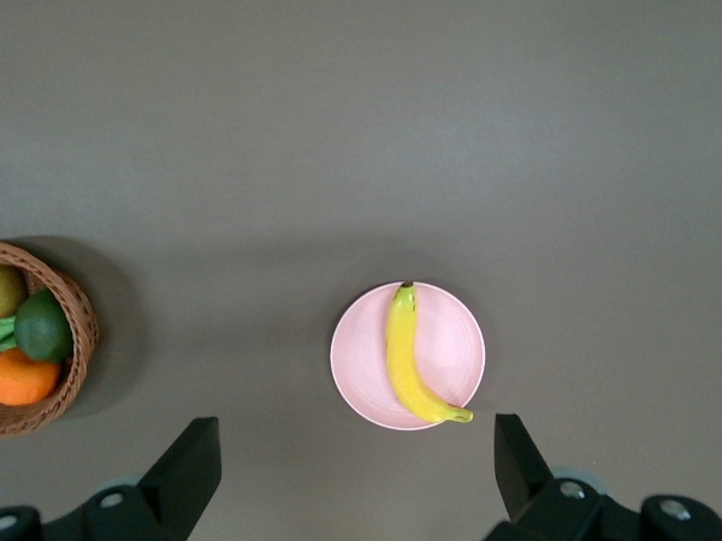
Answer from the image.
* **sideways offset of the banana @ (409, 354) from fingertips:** right: 42 millimetres
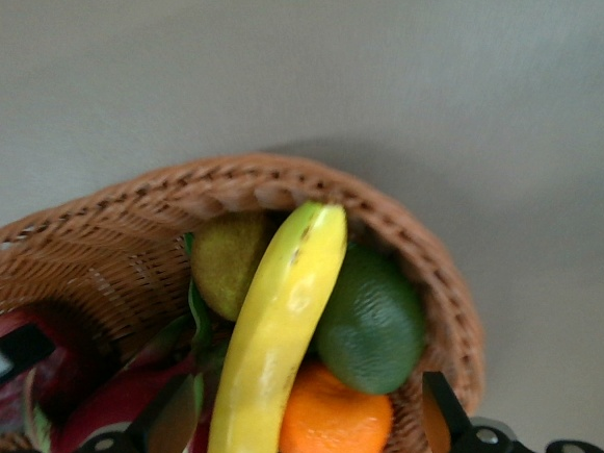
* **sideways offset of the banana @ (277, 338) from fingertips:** left: 17 millimetres
